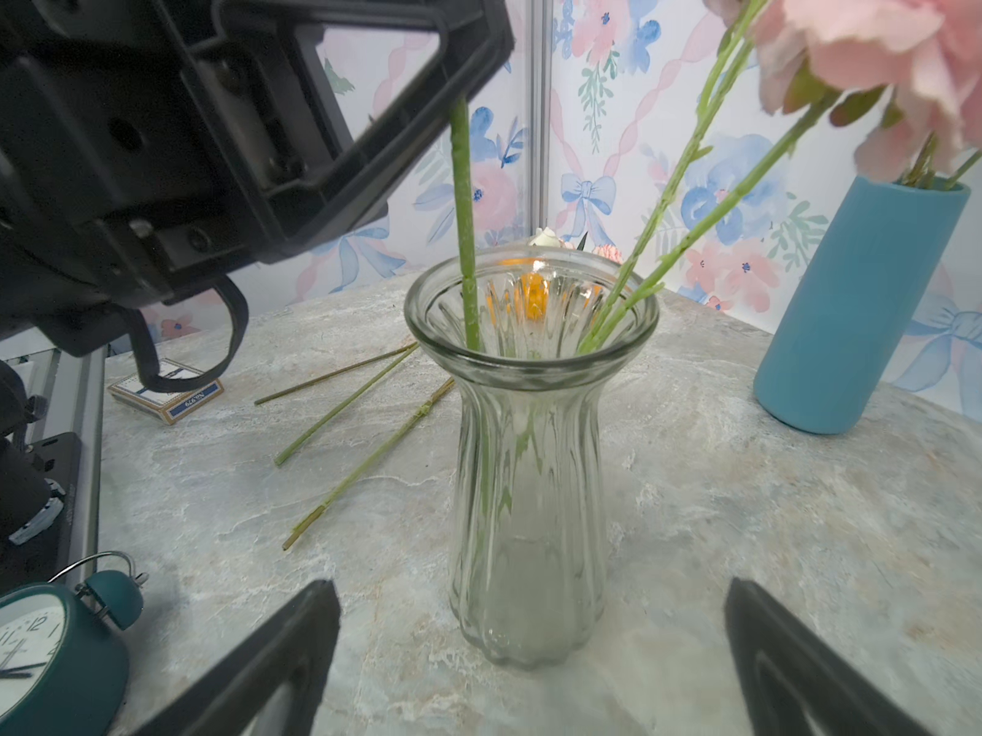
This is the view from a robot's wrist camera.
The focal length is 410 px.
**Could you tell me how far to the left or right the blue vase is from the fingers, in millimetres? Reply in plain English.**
The off-center distance of the blue vase from the gripper centerline is 273 millimetres to the right.

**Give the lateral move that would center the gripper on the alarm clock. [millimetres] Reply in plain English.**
The off-center distance of the alarm clock from the gripper centerline is 249 millimetres to the left.

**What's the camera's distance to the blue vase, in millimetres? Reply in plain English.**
From the lens, the blue vase is about 330 millimetres away.

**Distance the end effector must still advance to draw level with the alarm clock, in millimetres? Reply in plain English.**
The forward distance from the fingertips along the approach axis to the alarm clock is 69 millimetres.

